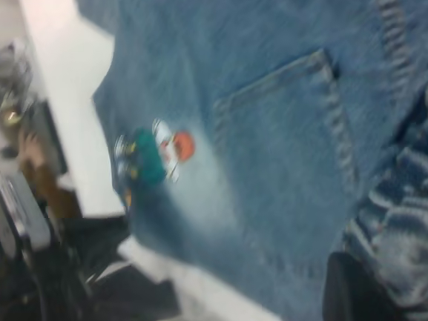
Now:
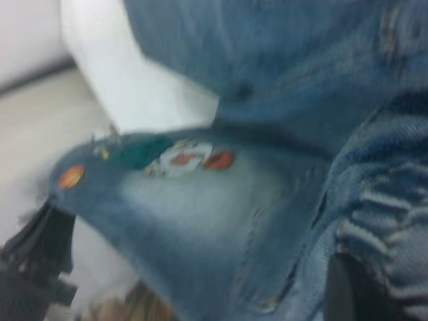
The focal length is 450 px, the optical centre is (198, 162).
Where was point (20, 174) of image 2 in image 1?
out of view
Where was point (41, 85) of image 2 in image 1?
out of view
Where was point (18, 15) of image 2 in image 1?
out of view
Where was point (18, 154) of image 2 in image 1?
out of view
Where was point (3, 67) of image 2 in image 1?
out of view
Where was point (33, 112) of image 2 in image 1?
out of view
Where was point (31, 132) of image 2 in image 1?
out of view
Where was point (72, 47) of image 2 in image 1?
out of view
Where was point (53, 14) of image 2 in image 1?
out of view
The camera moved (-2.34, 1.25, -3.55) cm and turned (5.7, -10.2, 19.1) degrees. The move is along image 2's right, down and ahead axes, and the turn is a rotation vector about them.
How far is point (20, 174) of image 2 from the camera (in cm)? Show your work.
In image 1: out of view, so can't triangulate
Estimated depth: about 100.3 cm
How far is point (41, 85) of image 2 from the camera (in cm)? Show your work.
In image 1: out of view, so can't triangulate
Estimated depth: about 99.1 cm
